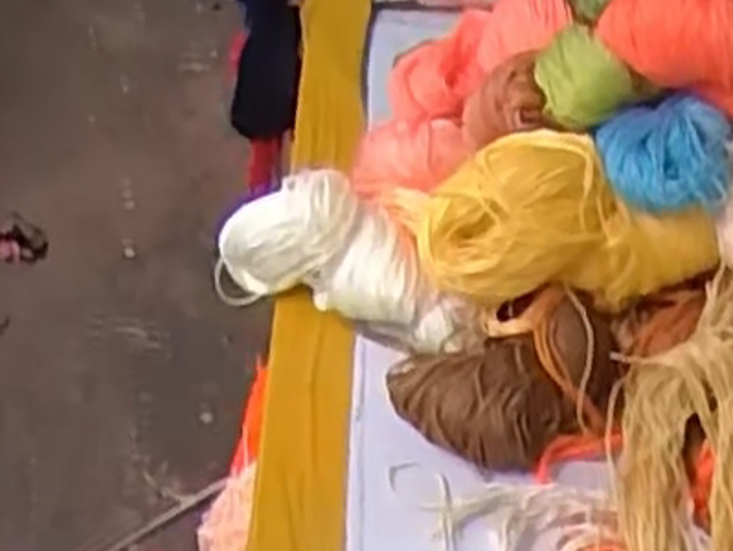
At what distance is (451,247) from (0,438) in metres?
1.203

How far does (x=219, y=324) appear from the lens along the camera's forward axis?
1.426 m

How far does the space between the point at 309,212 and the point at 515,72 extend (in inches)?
4.62

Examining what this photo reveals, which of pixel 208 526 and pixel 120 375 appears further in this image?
pixel 120 375

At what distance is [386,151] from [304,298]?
0.085 m

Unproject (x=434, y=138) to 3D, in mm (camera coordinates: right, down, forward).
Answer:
(34, -69, 632)

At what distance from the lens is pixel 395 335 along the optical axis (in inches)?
24.00

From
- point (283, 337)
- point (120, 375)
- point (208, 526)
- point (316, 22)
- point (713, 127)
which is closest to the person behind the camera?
point (713, 127)

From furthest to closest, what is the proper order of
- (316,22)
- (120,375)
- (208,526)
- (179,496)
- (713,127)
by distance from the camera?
(120,375)
(179,496)
(316,22)
(208,526)
(713,127)

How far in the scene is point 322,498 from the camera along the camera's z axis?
0.514 m

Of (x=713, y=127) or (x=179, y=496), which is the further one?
(x=179, y=496)

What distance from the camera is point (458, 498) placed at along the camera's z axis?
21.19 inches

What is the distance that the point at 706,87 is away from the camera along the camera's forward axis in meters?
0.558

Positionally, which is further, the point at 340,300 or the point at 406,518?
the point at 340,300

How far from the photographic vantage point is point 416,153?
630 mm

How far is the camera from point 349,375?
0.584 m

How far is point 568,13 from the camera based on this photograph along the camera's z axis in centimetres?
63.1

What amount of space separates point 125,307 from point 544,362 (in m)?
1.172

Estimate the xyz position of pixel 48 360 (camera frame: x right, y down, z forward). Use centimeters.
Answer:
(-40.9, 11.0, 161.0)

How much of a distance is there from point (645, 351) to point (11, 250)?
4.101 feet

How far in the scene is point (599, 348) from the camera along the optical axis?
56.7cm

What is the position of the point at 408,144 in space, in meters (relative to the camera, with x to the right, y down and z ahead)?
(0.021, -0.066, 0.632)

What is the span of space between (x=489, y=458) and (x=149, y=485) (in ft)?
2.895
